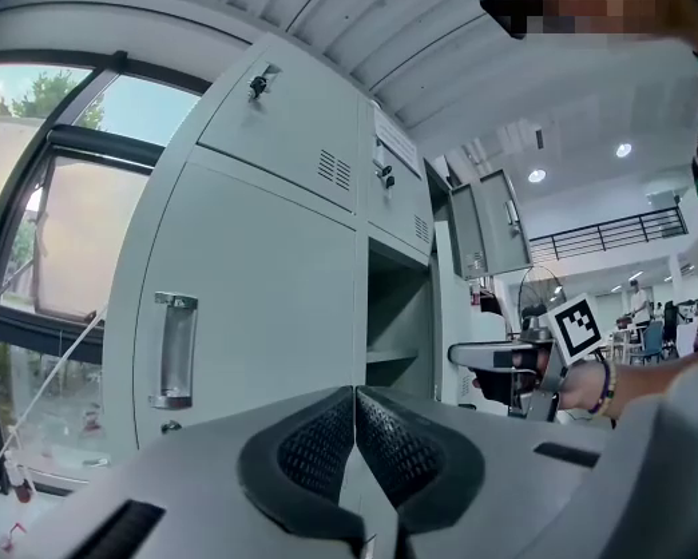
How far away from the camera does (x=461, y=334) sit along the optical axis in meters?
0.60

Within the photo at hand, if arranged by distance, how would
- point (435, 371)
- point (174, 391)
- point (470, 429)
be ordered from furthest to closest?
point (435, 371), point (174, 391), point (470, 429)

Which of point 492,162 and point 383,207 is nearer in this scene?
point 383,207

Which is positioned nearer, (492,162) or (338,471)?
(338,471)

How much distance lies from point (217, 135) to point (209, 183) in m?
0.08

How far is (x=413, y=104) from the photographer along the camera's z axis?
1.33 metres

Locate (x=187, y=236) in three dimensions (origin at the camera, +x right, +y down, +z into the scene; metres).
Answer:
(-0.164, -0.046, 0.173)

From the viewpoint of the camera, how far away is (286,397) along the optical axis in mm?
210

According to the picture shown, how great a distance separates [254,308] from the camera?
0.21 m

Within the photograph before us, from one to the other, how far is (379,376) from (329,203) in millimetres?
520

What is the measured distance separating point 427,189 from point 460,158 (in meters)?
4.71

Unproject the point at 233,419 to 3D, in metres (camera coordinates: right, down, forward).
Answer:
(-0.047, 0.056, 0.065)

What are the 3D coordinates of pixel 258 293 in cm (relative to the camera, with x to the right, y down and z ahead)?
(-10.1, 1.5, 21.6)

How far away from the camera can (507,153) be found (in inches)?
142.70

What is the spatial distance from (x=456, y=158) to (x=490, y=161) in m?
1.01

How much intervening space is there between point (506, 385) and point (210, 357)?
0.36 metres

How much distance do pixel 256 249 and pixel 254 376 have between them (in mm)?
142

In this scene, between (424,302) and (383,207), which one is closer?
(383,207)

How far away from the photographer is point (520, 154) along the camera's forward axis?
3.51 meters

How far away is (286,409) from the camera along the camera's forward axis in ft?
0.25

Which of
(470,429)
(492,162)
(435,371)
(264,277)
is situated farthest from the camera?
(492,162)

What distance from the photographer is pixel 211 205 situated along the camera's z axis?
194 millimetres

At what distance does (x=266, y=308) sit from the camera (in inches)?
8.60
